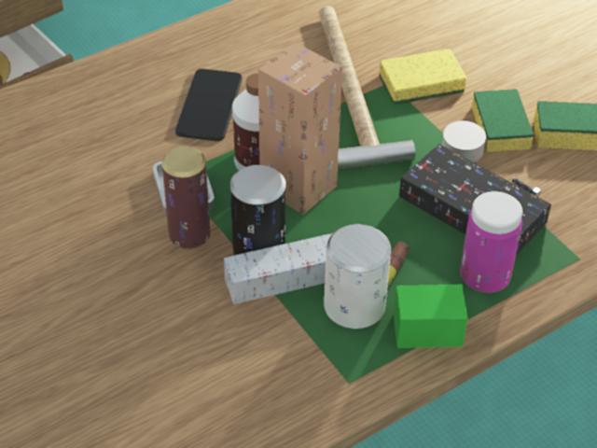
**What distance is the surface at (196, 127) from the camera at (m)? A rough figure will do.**
1.7 meters

**What distance is the phone at (209, 105) from the camera at (m)? A rough figure will do.**
1.7 meters

**What distance is the surface at (206, 134) from the camera at (m)? A rough figure will do.**
1.7 meters

**What distance is the sponge at (422, 77) from the camera at (m)? A rough figure will do.**
1.7 meters

